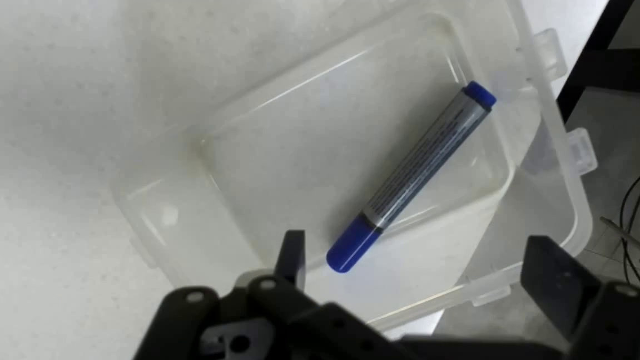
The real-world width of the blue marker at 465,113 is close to 1.8 cm.
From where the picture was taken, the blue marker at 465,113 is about 20.6 cm away.
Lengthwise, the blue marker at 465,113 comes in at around 13.2 cm.
